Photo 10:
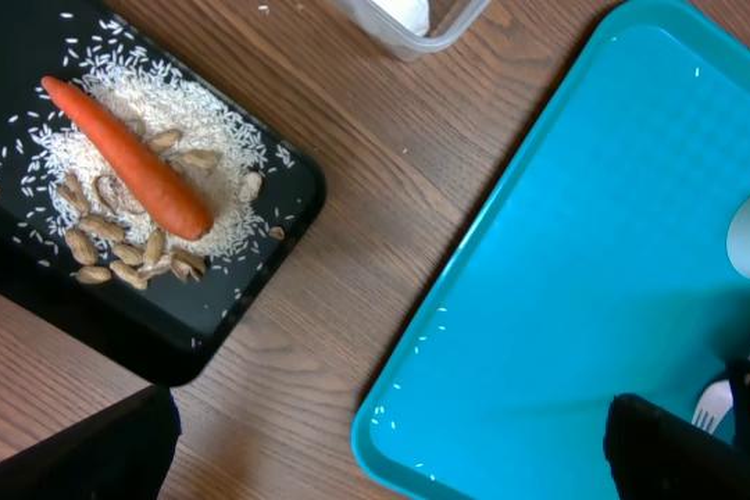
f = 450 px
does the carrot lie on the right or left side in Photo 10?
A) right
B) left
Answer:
B)
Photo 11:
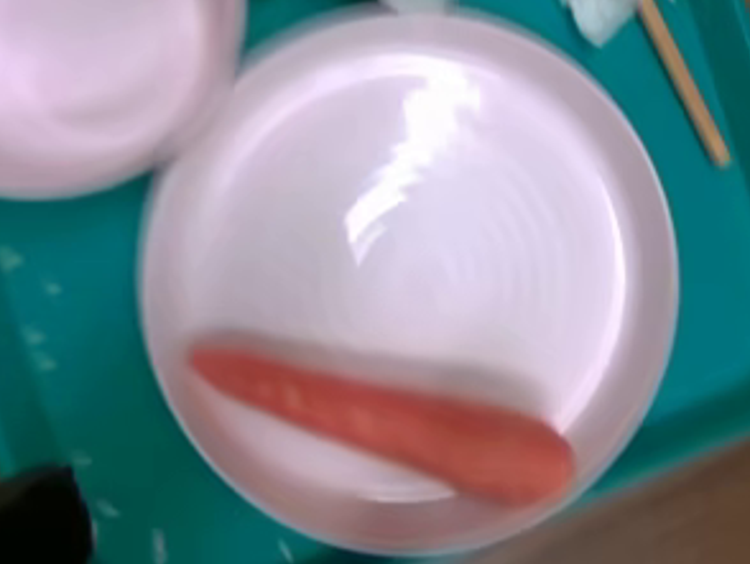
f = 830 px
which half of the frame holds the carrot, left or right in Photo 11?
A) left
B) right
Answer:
B)
